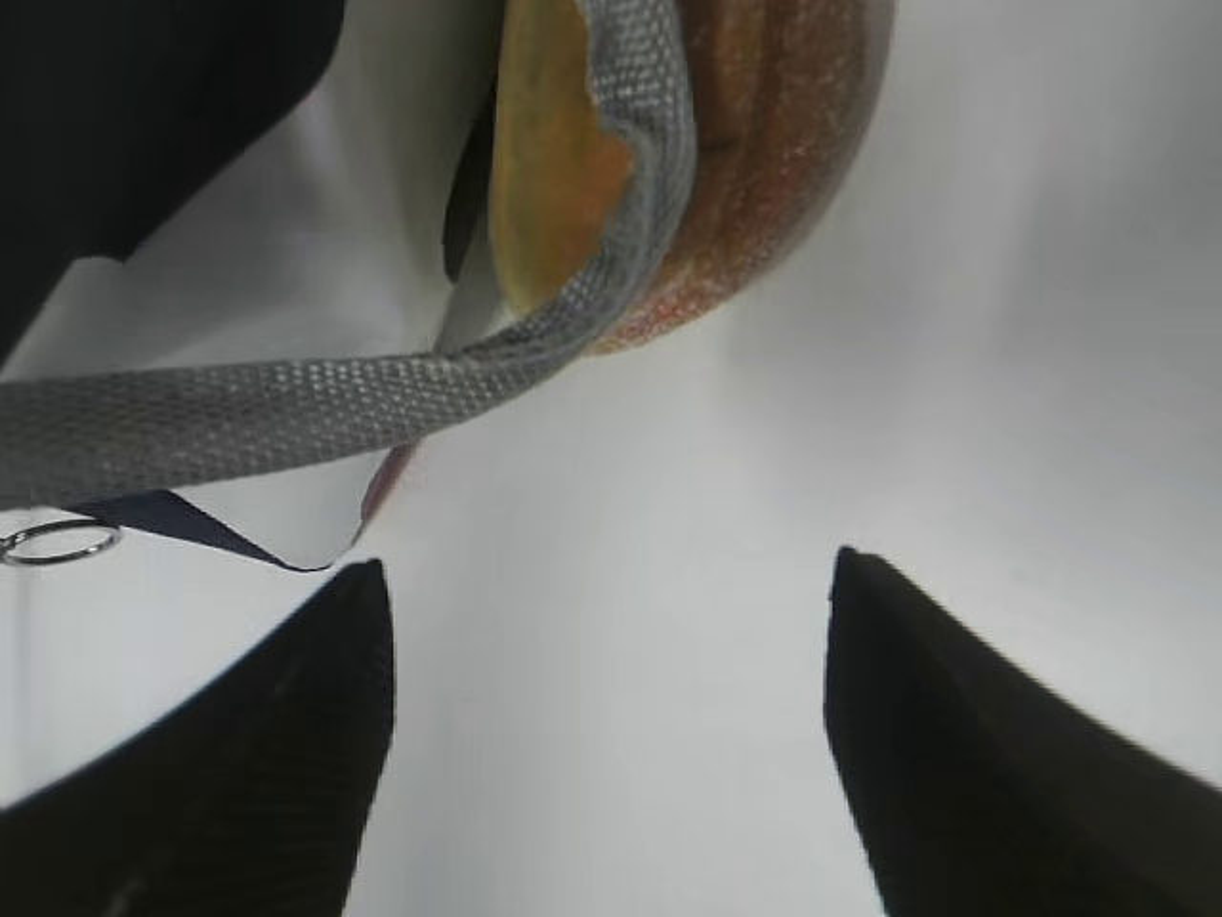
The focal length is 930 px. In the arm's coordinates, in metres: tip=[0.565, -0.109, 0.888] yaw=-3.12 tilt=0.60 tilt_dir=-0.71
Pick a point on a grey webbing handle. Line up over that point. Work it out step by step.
Grey webbing handle: pixel (96, 438)
Spot straight below the gripper: (807, 516)
Error right in the image: about -0.054 m
Error up in the image: about 0.024 m
Image right, in the arm's axes = (cos(yaw), sin(yaw)) = (cos(-3.12), sin(-3.12)) = (-1.000, -0.022)
Image up, in the arm's axes = (-sin(yaw), cos(yaw)) = (0.022, -1.000)
Move = error right * image right + error up * image up = -0.054 * (-1.000, -0.022) + 0.024 * (0.022, -1.000) = (0.055, -0.023) m
Target = tip + move = (0.565, -0.109) + (0.055, -0.023) = (0.620, -0.132) m
Distance to move = sqrt(0.055^2 + (-0.023)^2) = 0.060 m
Lined up to begin with (within 0.02 m)? 0.060 >= 0.02, so no
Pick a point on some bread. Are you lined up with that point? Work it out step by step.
Bread: pixel (787, 71)
Spot straight below the gripper: (807, 516)
Error right in the image: about 0.010 m (as if seen from straight overhead; perspective puts the point's pixel left of the landing spot)
Error up in the image: about 0.084 m
Image right, in the arm's axes = (cos(yaw), sin(yaw)) = (cos(-3.12), sin(-3.12)) = (-1.000, -0.022)
Image up, in the arm's axes = (-sin(yaw), cos(yaw)) = (0.022, -1.000)
Move = error right * image right + error up * image up = 0.010 * (-1.000, -0.022) + 0.084 * (0.022, -1.000) = (-0.008, -0.084) m
Target = tip + move = (0.565, -0.109) + (-0.008, -0.084) = (0.557, -0.193) m
Distance to move = sqrt((-0.008)^2 + (-0.084)^2) = 0.084 m
Lined up (within 0.02 m)? 0.084 >= 0.02, so no
